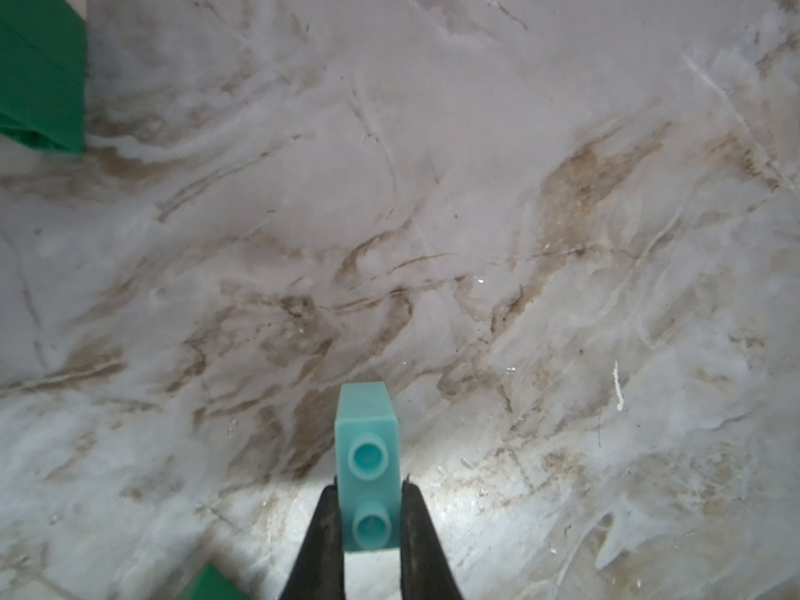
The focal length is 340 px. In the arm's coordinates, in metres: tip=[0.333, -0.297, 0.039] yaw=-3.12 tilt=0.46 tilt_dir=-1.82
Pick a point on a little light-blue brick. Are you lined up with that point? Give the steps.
Little light-blue brick: at (368, 432)
Where the gripper would land: (373, 503)
Error right in the image ≈ -0.003 m
Error up in the image ≈ 0.023 m
Image right, in the arm's axes = (cos(yaw), sin(yaw)) = (cos(-3.12), sin(-3.12)) = (-1.000, -0.022)
Image up, in the arm's axes = (-sin(yaw), cos(yaw)) = (0.022, -1.000)
Move = error right × image right + error up × image up = -0.003 × (-1.000, -0.022) + 0.023 × (0.022, -1.000) = (0.004, -0.023) m
Target = tip + move = (0.333, -0.297) + (0.004, -0.023) = (0.337, -0.320) m
Distance to move = √(0.004² + (-0.023)²) = 0.023 m
Lined up (within 0.02 m)? 0.023 ≥ 0.02, so no
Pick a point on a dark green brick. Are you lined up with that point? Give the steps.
Dark green brick: at (3, 67)
Where the gripper would land: (373, 503)
Error right in the image ≈ -0.091 m
Error up in the image ≈ 0.108 m
Image right, in the arm's axes = (cos(yaw), sin(yaw)) = (cos(-3.12), sin(-3.12)) = (-1.000, -0.022)
Image up, in the arm's axes = (-sin(yaw), cos(yaw)) = (0.022, -1.000)
Move = error right × image right + error up × image up = -0.091 × (-1.000, -0.022) + 0.108 × (0.022, -1.000) = (0.093, -0.106) m
Target = tip + move = (0.333, -0.297) + (0.093, -0.106) = (0.426, -0.403) m
Distance to move = √(0.093² + (-0.106)²) = 0.141 m
Lined up (within 0.02 m)? 0.141 ≥ 0.02, so no
